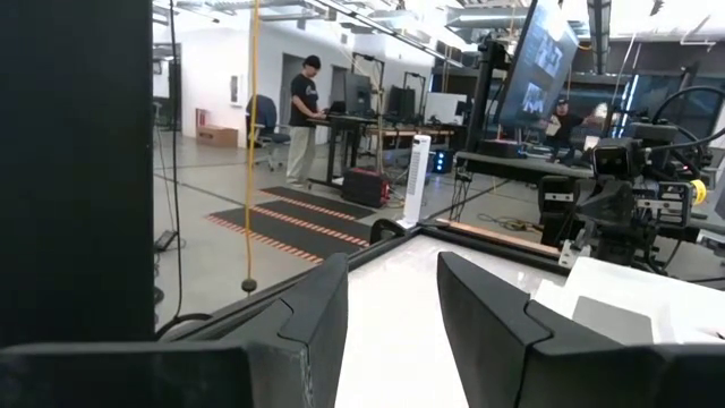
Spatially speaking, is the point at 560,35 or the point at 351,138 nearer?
the point at 560,35

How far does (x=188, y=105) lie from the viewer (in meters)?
6.155

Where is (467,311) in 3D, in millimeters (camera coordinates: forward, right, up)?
(84, 23, -24)

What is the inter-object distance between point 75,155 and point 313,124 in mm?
3531

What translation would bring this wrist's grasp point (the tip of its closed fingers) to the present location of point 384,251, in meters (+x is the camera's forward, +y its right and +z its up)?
(0.585, 0.026, -0.063)

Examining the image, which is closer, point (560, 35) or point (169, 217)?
point (560, 35)

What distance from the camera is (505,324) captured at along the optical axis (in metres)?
0.067

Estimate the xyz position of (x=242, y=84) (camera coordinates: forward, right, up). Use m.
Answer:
(6.026, -2.019, 2.031)

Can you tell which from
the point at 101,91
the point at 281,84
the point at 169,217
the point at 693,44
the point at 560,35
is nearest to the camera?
the point at 101,91

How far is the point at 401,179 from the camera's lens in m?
4.770

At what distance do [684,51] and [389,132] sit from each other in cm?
364.8

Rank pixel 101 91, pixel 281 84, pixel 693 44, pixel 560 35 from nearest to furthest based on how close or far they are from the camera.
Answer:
pixel 101 91 < pixel 560 35 < pixel 693 44 < pixel 281 84

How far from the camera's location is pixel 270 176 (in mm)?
5276

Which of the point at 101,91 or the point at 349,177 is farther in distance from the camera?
the point at 349,177

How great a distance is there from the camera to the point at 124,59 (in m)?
1.234

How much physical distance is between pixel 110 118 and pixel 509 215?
3.646m

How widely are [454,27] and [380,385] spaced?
5.731 m

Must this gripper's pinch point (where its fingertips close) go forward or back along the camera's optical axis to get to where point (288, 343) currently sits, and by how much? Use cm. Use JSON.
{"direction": "back", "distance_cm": 5.2}

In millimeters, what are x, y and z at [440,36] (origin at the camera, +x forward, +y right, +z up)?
(5223, 1065, 2441)

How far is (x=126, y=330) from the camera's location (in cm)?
141.9

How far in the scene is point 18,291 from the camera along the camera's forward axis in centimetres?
108.2

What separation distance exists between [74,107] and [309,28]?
5057 millimetres

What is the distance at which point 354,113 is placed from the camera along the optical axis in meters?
4.514

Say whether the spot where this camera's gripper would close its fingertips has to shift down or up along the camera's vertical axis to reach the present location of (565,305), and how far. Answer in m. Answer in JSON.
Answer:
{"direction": "down", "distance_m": 0.115}

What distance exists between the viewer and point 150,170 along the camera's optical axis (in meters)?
1.394

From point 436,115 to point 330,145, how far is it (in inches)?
63.67

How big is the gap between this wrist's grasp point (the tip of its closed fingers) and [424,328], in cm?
38.5
